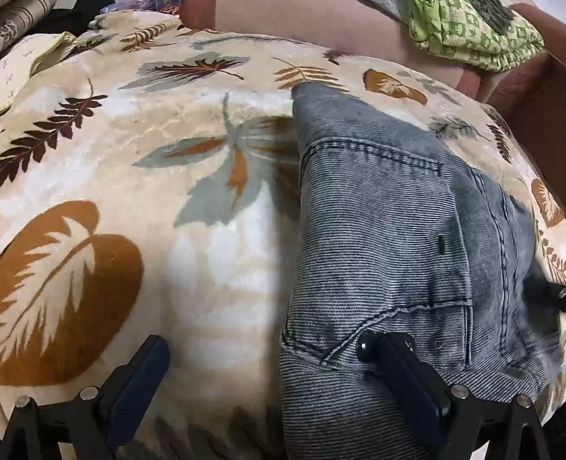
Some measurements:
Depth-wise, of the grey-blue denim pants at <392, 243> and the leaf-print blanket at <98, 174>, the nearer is the grey-blue denim pants.
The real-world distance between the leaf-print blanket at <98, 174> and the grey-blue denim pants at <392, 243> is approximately 19 centimeters.
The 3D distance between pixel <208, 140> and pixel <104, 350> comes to 16 centimeters.
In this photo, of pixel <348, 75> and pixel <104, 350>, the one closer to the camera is pixel <104, 350>.
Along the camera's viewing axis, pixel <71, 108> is 19 centimeters out.
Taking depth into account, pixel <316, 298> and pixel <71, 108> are 30 centimeters apart.
